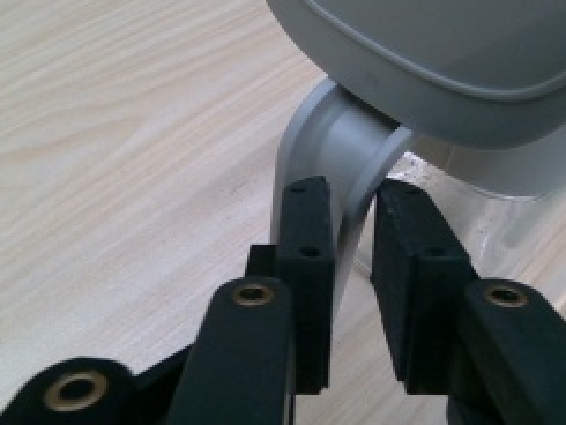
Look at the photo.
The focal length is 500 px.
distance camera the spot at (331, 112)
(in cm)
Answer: 9.5 cm.
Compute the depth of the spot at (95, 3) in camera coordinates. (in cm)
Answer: 27.8 cm.
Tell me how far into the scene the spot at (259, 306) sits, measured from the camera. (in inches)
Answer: 2.8 in.
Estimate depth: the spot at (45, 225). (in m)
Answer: 0.191 m.
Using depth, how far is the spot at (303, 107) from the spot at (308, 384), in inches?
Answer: 2.0 in.
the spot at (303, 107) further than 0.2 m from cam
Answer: No.
